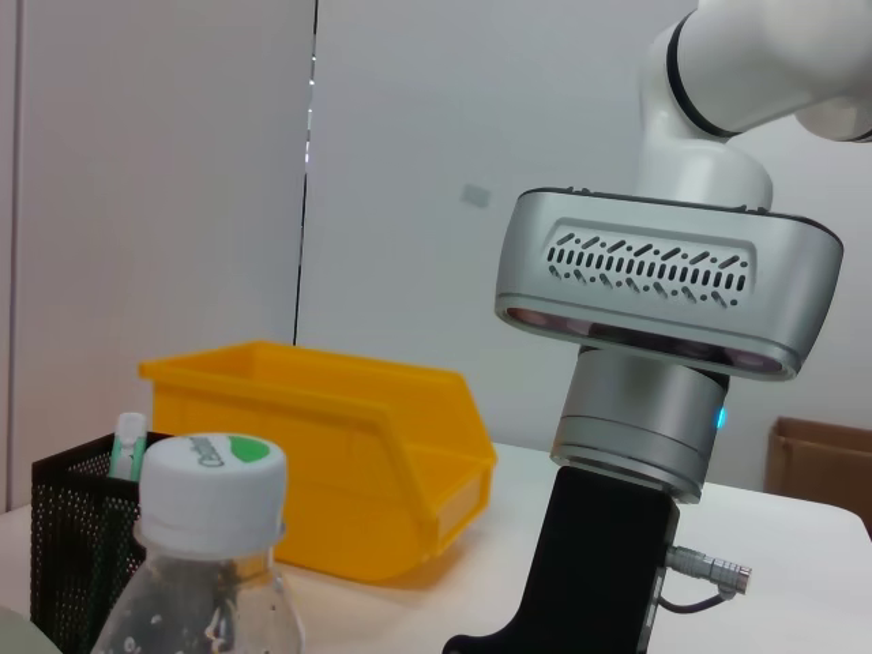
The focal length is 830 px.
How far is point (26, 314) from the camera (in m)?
0.59
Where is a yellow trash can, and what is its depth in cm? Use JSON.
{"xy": [391, 457], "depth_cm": 50.0}
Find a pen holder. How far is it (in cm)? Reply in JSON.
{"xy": [86, 552], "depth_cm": 37.5}
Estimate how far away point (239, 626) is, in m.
0.18
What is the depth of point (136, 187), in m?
0.68
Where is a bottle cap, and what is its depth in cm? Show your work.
Pixel: (210, 487)
Endpoints: (140, 492), (283, 500)
Size in pixels = sqrt((283 - 140)^2 + (500 - 492)^2) = 143 px
Real size ≈ 3.1 cm
Distance = focal length * real size / size in pixels = 830 * 3.1 / 143 = 18.0 cm
